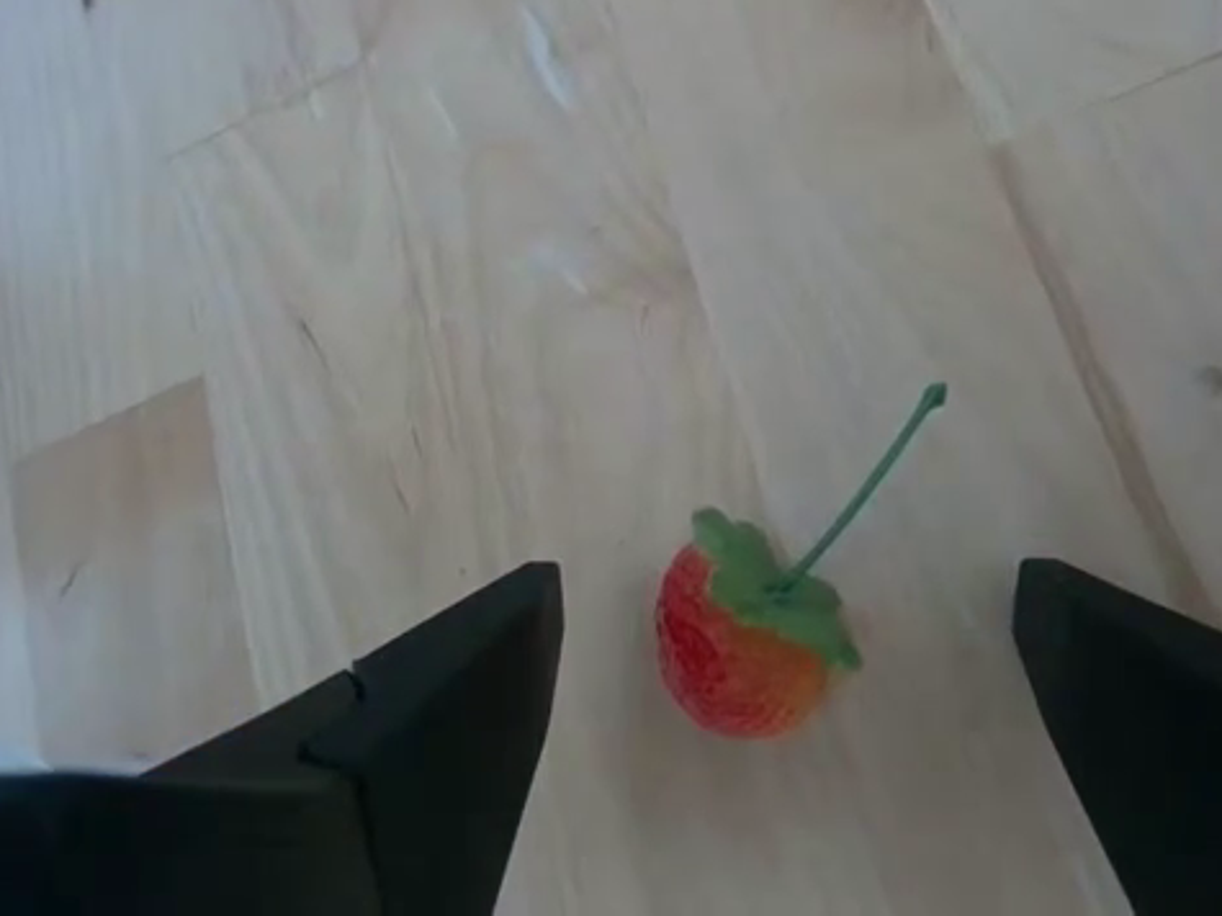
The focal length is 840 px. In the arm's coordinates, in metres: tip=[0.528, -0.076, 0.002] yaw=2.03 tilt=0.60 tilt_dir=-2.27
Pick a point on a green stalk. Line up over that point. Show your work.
Green stalk: pixel (865, 492)
Where the gripper would land: (795, 605)
Gap right in the picture ≈ 0.009 m
Gap up in the picture ≈ 0.014 m
Picture right, in the arm's axes = (cos(yaw), sin(yaw)) = (cos(2.03), sin(2.03)) = (-0.443, 0.896)
Picture up, in the arm's axes = (-sin(yaw), cos(yaw)) = (-0.896, -0.443)
Move = gap right * picture right + gap up * picture up = 0.009 * (-0.443, 0.896) + 0.014 * (-0.896, -0.443) = (-0.017, 0.002) m
Target = tip + move = (0.528, -0.076) + (-0.017, 0.002) = (0.511, -0.074) m
Distance to move = sqrt((-0.017)^2 + 0.002^2) = 0.017 m
Lined up before the move (within 0.02 m)? 0.017 < 0.02, so yes
